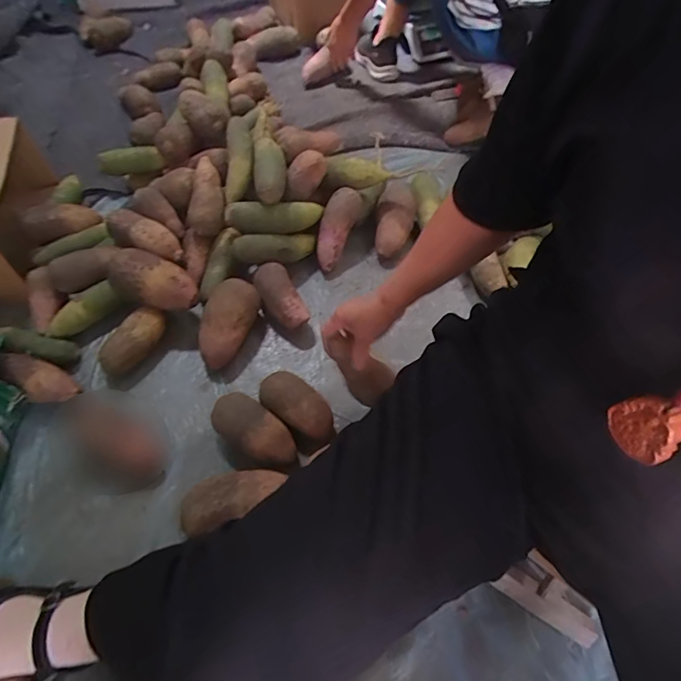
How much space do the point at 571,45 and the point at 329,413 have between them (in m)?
0.567

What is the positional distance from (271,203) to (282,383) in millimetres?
370

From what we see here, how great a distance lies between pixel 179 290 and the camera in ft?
2.516

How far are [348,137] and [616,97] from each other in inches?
41.49

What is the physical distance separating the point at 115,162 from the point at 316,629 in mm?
1004

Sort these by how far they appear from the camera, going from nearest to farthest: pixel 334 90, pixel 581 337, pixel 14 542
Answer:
pixel 581 337 → pixel 14 542 → pixel 334 90

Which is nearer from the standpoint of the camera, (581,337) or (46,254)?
(581,337)

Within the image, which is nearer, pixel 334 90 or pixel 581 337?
pixel 581 337

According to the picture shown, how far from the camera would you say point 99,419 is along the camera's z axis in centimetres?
67.5

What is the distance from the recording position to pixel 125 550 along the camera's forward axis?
606 millimetres

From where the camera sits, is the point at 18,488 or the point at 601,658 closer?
the point at 601,658

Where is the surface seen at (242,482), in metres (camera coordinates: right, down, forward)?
(-0.134, 0.193, 0.602)

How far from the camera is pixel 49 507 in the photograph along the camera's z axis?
0.640m

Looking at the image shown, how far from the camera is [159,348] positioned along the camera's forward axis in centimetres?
79.2

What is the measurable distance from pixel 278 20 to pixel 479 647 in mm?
1893

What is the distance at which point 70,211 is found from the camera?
89.6 centimetres

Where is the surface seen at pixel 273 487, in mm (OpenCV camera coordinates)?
(-93, 203, 613)

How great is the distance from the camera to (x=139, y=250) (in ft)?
2.596

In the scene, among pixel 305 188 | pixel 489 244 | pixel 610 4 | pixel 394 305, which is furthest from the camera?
pixel 305 188

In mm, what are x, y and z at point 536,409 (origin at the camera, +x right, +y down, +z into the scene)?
(147, 52, 332)

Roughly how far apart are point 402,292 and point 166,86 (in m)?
1.231

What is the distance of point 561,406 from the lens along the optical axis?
1.071 ft

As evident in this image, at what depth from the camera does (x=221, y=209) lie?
33.71 inches
